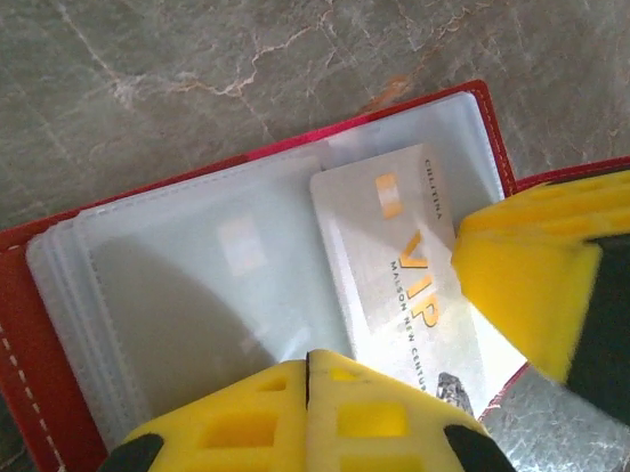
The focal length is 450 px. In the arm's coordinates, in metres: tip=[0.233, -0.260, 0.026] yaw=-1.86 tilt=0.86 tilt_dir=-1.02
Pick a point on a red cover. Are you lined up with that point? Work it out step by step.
Red cover: pixel (1, 304)
Where the gripper would land if it went straight down: (273, 366)
Offset right in the picture: about -0.055 m
Offset up in the picture: about 0.017 m
Picture right, in the arm's axes = (cos(yaw), sin(yaw)) = (cos(-1.86), sin(-1.86)) = (-0.285, -0.958)
Picture up, in the arm's axes = (-sin(yaw), cos(yaw)) = (0.958, -0.285)
Move = offset right * picture right + offset up * picture up = -0.055 * (-0.285, -0.958) + 0.017 * (0.958, -0.285) = (0.032, 0.048) m
Target = tip + move = (0.233, -0.260) + (0.032, 0.048) = (0.265, -0.212) m
Distance to move = sqrt(0.032^2 + 0.048^2) = 0.058 m
Lined up (within 0.02 m)? 0.058 >= 0.02, so no
